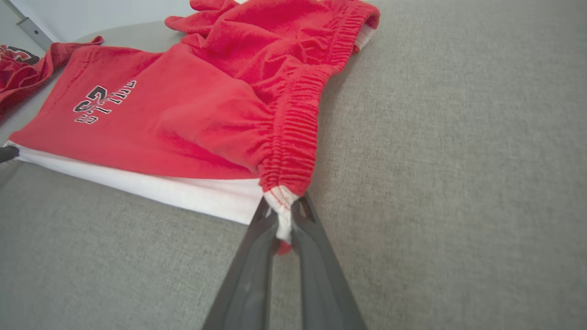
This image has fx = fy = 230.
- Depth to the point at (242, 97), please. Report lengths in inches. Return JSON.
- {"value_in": 5.1}
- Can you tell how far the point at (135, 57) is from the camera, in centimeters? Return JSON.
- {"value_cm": 22.0}
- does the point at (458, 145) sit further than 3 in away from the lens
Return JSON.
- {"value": true}
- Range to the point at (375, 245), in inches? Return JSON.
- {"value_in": 4.1}
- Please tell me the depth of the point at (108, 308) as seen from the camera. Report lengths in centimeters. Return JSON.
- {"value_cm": 11.9}
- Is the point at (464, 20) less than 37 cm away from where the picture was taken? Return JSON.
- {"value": true}
